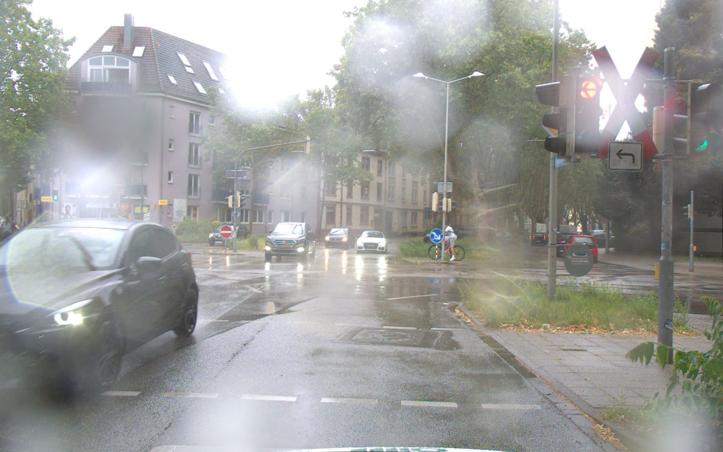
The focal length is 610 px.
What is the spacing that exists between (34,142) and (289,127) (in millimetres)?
24178

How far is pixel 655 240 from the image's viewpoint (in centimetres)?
4318

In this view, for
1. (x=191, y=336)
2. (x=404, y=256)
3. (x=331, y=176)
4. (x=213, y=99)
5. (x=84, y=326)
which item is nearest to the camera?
(x=84, y=326)

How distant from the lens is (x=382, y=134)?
139ft

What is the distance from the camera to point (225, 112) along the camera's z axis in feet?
181

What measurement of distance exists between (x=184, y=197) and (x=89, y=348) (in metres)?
51.7

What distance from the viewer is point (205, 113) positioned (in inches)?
2246

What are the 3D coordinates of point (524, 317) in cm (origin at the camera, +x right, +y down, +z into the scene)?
(245, 142, 949)

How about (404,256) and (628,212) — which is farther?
(628,212)

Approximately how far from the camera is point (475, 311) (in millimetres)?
10506

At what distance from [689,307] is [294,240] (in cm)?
1863

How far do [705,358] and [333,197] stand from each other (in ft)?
226

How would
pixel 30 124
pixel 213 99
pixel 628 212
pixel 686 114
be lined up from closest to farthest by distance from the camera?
pixel 686 114, pixel 30 124, pixel 628 212, pixel 213 99

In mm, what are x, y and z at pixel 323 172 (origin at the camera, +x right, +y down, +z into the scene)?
(-5330, -5740, 73846)

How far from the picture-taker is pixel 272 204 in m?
65.7

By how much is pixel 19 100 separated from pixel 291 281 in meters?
20.4

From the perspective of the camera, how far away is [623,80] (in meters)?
7.02

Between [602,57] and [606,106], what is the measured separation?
551 mm

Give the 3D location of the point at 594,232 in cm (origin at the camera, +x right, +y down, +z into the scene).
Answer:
(265, 12, 710)

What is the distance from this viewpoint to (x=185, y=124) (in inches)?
2169

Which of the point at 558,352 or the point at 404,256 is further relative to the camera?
the point at 404,256

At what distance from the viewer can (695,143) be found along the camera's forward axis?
6966mm

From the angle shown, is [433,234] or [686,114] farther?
[433,234]
